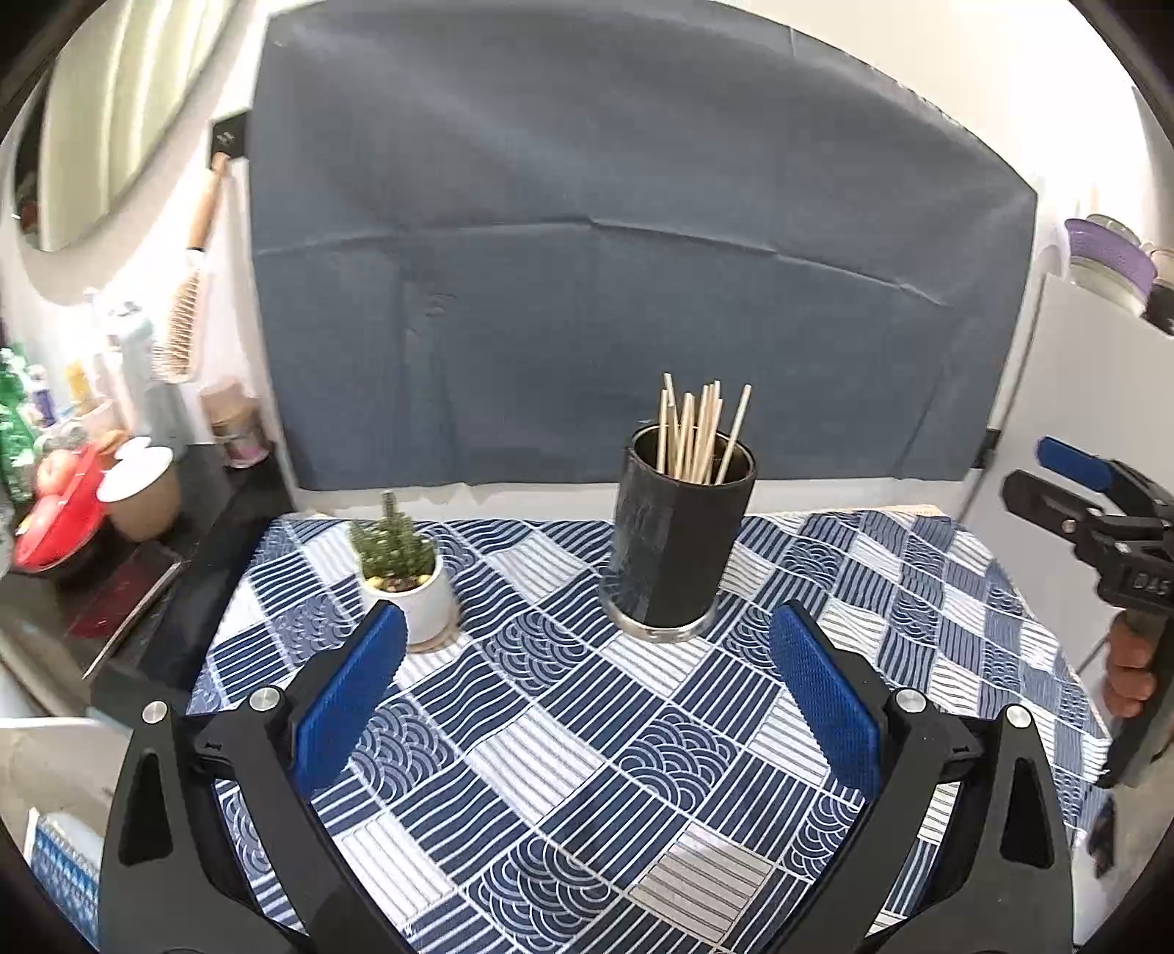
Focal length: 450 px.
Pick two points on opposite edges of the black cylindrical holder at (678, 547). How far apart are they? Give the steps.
Actual size ~ 9.5 cm
Opposite edges: (615, 525), (731, 548)
Apparent size = sqrt((731 - 615)**2 + (548 - 525)**2) = 118 px
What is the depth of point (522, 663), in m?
0.344
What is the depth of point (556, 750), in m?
0.282
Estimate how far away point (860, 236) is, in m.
0.416
